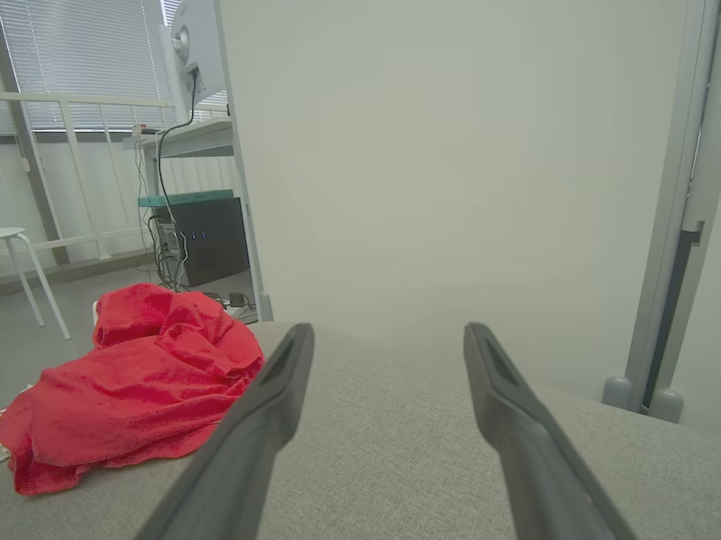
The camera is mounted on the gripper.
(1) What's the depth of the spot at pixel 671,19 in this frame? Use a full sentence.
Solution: Relative to the camera, the spot at pixel 671,19 sits at a depth of 0.455 metres.
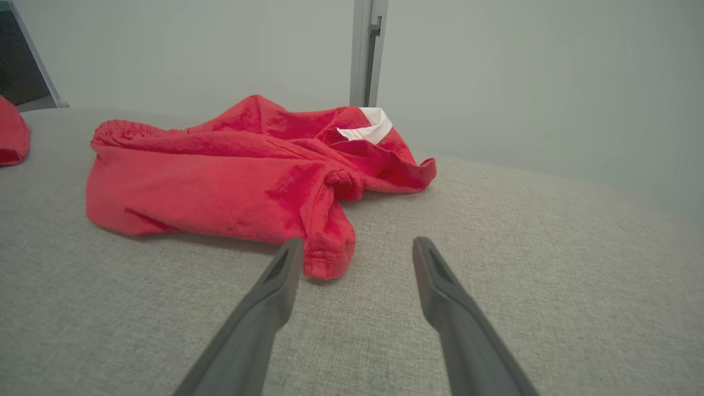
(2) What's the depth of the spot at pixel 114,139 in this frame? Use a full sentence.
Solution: Relative to the camera, the spot at pixel 114,139 sits at a depth of 0.241 metres.
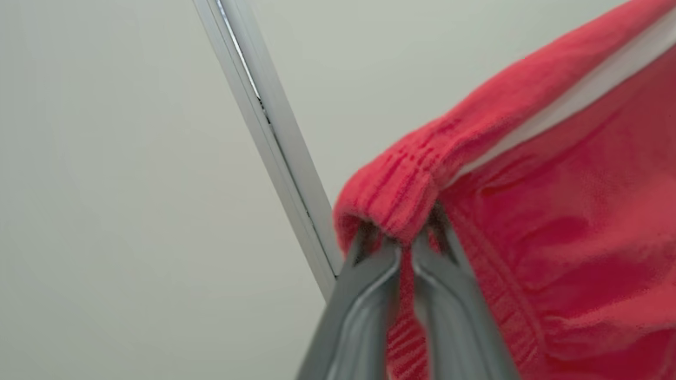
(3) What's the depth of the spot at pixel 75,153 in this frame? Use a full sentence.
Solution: Relative to the camera, the spot at pixel 75,153 sits at a depth of 0.573 metres.
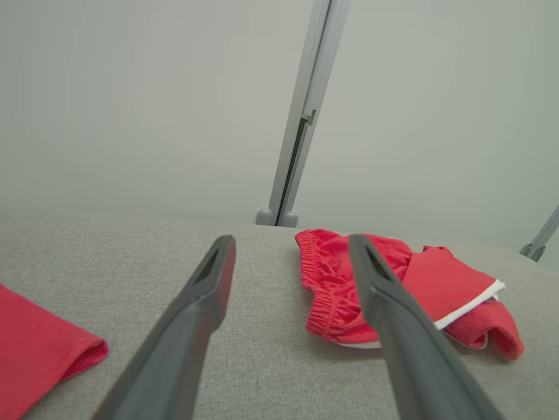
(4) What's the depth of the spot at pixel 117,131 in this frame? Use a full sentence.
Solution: Relative to the camera, the spot at pixel 117,131 sits at a depth of 0.601 metres.
